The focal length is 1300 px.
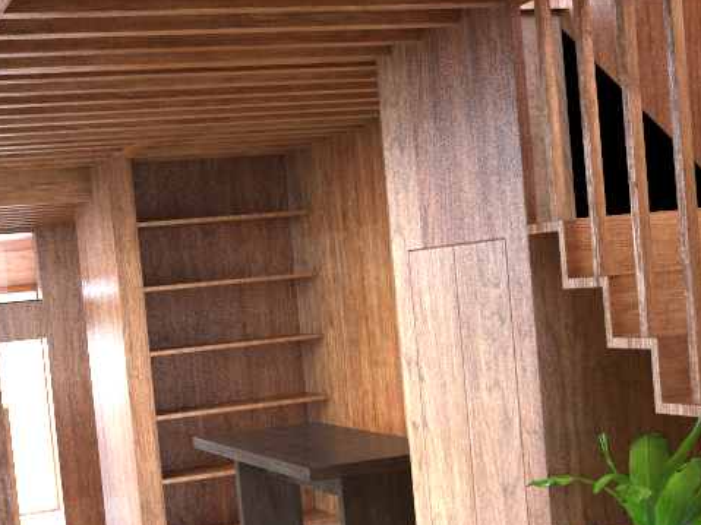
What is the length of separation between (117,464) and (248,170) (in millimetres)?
2013

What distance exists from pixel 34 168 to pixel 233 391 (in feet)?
6.05

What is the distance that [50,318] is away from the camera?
384 inches

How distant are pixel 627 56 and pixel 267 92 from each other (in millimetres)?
2204

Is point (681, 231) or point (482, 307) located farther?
point (482, 307)

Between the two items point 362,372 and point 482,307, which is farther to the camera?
point 362,372

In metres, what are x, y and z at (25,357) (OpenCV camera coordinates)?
(-3.02, 0.88, 11.83)

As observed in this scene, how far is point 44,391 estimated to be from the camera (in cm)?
1188

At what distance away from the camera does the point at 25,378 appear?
11.8 metres

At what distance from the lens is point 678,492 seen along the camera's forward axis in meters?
3.69

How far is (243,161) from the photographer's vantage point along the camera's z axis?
26.9 feet

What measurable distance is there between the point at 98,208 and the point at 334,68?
300 cm

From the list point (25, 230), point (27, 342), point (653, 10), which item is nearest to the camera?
point (653, 10)

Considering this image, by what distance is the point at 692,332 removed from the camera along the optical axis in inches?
138

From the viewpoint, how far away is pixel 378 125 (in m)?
7.02

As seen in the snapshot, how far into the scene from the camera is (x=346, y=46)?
4661 millimetres

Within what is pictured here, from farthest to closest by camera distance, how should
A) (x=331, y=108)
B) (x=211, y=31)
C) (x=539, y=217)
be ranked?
(x=331, y=108)
(x=539, y=217)
(x=211, y=31)

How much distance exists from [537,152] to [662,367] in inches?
74.2

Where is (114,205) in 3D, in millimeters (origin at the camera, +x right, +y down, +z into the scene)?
(-1361, -331, 7456)

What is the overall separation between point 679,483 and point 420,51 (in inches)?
72.8

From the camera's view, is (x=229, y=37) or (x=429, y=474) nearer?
(x=229, y=37)

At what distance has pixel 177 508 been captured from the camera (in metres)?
7.91

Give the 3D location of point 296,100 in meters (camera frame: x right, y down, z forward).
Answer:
(-0.25, -0.73, 5.95)
